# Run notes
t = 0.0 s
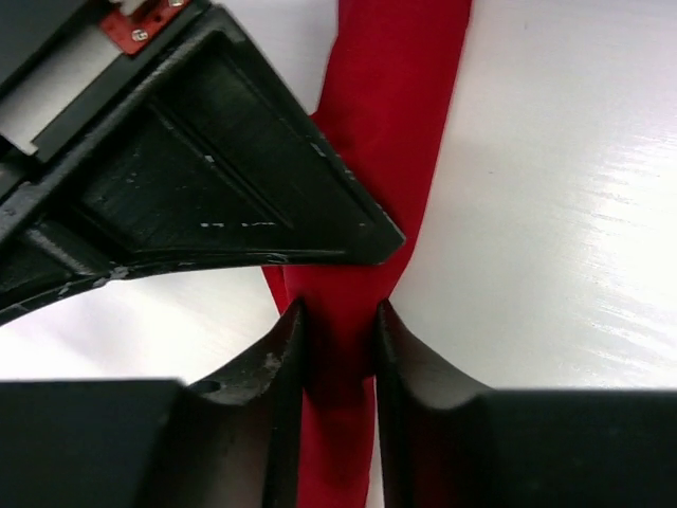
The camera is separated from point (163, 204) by 98 mm.
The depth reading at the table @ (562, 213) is 125 mm.
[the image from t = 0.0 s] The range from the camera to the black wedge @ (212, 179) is 100 mm.
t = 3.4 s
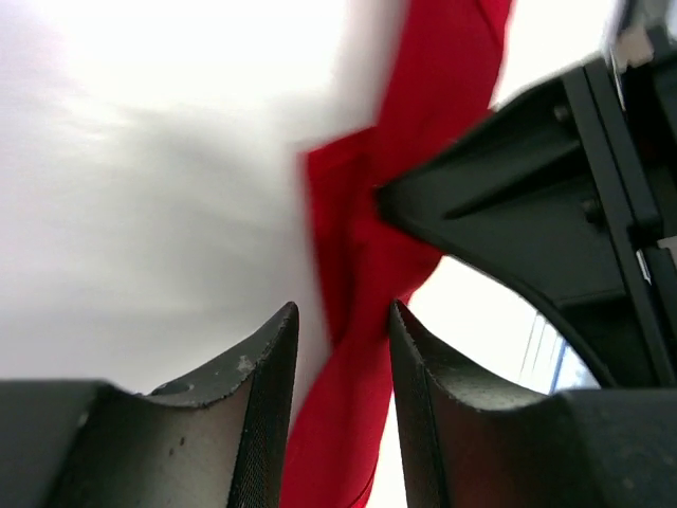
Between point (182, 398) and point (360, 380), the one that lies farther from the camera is point (360, 380).
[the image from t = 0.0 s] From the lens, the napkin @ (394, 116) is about 136 mm away.
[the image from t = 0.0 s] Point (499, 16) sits 131 mm from the camera.
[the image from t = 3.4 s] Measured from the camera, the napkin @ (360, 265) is 160 mm away.
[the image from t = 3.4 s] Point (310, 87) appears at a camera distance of 145 mm.
